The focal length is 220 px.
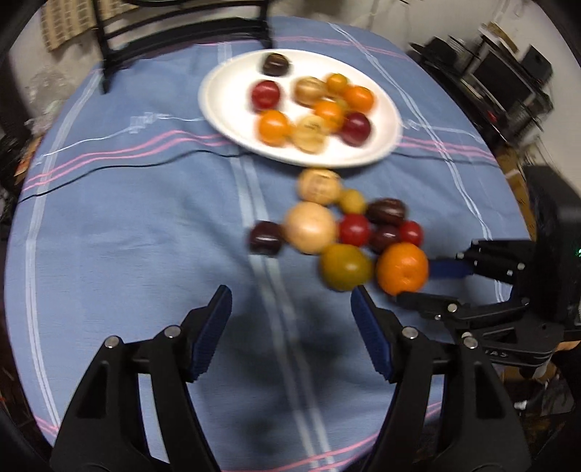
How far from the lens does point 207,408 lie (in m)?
0.125

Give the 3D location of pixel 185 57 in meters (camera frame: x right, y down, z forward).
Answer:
(-0.201, -0.329, 0.294)

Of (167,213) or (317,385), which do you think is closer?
(317,385)

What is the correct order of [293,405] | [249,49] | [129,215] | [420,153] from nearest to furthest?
[293,405] → [129,215] → [420,153] → [249,49]

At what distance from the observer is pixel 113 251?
16.1 centimetres

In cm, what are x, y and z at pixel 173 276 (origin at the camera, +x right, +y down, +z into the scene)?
(-9.8, 3.8, 16.5)

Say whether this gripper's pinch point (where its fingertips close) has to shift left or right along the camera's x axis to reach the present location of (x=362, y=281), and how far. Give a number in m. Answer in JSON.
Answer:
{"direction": "right", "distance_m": 0.057}

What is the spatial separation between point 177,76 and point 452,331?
18.00 inches

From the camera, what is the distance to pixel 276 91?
0.717 ft

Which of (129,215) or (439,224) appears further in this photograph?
(439,224)

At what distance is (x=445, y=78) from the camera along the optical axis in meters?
0.730

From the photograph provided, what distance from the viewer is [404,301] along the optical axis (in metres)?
0.154

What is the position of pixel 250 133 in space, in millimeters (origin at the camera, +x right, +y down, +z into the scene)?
(-44, -107, 226)

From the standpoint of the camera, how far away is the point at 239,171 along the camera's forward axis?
0.213 meters

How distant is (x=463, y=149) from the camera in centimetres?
29.8

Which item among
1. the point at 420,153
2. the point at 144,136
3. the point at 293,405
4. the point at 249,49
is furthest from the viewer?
the point at 249,49

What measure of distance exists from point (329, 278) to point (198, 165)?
166 millimetres

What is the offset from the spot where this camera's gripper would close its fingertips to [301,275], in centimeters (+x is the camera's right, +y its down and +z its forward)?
(1.0, 0.3, 5.3)

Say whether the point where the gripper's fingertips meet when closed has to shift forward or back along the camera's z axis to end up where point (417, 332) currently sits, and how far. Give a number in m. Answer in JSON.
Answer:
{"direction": "back", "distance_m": 0.060}

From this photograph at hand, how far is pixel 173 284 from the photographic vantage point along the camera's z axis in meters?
0.163

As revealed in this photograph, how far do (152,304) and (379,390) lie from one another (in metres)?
0.209

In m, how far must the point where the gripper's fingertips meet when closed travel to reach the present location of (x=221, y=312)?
0.047

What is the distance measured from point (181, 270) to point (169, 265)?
12 mm

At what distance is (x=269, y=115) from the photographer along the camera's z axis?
0.202 metres

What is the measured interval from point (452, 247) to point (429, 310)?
134 millimetres

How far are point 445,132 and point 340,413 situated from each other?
442mm

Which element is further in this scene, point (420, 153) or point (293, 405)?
point (420, 153)
